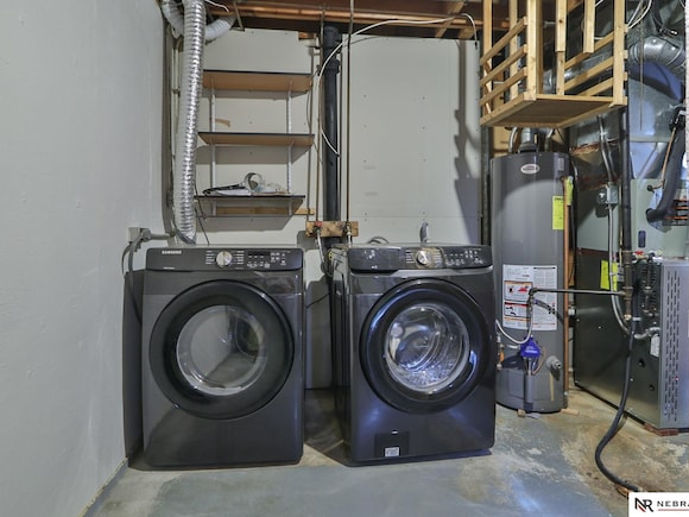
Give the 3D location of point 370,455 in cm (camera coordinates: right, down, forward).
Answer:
(11, 82, 154)

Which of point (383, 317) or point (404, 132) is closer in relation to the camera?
point (383, 317)

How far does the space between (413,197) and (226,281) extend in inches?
57.4

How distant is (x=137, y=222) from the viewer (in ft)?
5.47

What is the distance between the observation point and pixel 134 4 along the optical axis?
5.54 feet

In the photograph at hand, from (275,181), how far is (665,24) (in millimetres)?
2392

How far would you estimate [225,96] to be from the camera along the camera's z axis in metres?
2.34

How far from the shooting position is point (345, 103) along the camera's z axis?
2.44 meters

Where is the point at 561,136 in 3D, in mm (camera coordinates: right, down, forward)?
(1453, -821, 2503)

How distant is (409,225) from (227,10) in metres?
1.71

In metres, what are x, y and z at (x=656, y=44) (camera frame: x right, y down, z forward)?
(1.68, -1.16, 2.02)

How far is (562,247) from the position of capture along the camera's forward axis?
6.81 feet

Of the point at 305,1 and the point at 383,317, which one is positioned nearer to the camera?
the point at 383,317

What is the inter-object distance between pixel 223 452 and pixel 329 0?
8.37 feet

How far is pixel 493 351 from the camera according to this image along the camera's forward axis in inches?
63.6

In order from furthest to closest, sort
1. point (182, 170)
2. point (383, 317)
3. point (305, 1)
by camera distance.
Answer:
point (305, 1) → point (182, 170) → point (383, 317)

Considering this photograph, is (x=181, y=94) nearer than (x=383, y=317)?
No

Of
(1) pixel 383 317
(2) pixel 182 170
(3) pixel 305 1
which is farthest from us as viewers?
(3) pixel 305 1

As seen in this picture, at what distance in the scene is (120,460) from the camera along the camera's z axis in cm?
152

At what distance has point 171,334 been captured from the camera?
151 cm

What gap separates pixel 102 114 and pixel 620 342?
106 inches

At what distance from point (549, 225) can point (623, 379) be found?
934 millimetres

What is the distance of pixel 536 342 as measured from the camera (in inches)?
81.1
